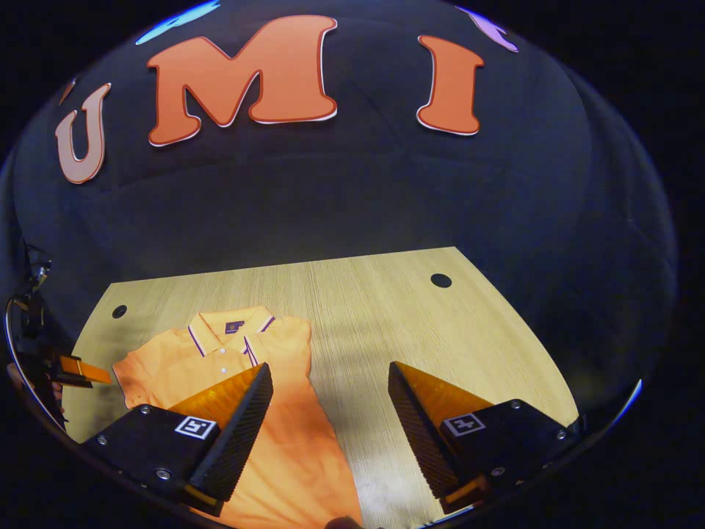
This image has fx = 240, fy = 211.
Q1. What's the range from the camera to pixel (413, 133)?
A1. 36.4 cm.

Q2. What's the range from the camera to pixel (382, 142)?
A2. 37.1 cm.

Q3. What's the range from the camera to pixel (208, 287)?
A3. 48.2 cm.

